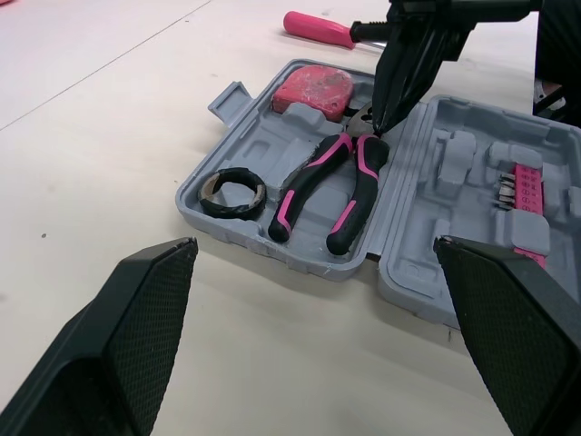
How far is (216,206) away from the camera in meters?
0.215

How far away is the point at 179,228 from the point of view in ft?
0.744

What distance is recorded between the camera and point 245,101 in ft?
0.902

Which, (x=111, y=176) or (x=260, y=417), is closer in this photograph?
(x=260, y=417)

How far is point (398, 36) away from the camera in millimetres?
216

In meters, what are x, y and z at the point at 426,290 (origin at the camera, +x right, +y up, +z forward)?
(0.069, -0.036, 0.178)

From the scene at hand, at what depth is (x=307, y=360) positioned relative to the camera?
6.98 inches

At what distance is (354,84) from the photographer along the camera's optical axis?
0.309m

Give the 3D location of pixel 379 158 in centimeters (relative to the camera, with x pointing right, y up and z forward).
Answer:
(6.0, 4.1, 24.0)

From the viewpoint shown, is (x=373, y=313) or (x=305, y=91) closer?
(x=373, y=313)

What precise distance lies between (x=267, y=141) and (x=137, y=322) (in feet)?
0.717

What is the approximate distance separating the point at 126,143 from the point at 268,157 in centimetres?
11.7

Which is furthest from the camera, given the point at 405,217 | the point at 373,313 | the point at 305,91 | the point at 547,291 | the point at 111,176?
the point at 305,91

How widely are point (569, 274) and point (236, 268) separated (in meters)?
0.191

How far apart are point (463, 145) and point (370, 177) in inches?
3.41

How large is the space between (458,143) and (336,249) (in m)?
0.137

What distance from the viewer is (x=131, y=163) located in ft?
0.876

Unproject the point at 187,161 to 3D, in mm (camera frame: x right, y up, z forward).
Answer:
(-77, 44, 270)

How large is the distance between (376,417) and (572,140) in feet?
0.834

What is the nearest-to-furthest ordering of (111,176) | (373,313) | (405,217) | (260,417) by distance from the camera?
(260,417) < (373,313) < (405,217) < (111,176)

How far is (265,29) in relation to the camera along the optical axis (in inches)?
16.37

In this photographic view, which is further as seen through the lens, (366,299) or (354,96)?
(354,96)

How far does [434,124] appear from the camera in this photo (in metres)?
0.288
